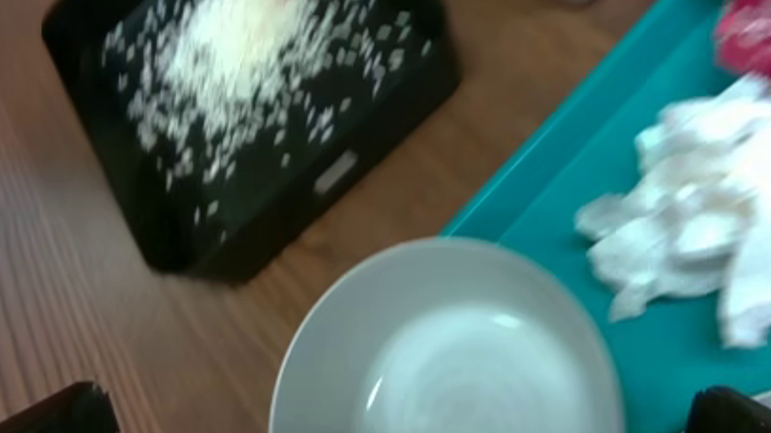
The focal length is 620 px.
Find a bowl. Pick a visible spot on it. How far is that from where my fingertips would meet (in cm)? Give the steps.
Where the fingertips would meet: pixel (397, 417), depth: about 9.5 cm
Bowl: pixel (448, 409), depth: about 23.5 cm
Ahead = object depth - fingertip depth = 23.5 - 9.5 = 14.0 cm
Right of the fingertips: about 1.9 cm
Down from the fingertips: about 4.8 cm
Straight-line distance = sqrt(ahead^2 + right^2 + down^2) = sqrt(14.0^2 + 1.9^2 + 4.8^2) = 14.9 cm
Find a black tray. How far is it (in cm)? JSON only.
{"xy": [273, 197], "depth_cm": 27.0}
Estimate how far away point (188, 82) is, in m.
0.388
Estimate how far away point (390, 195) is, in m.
0.297
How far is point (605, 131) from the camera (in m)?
0.262
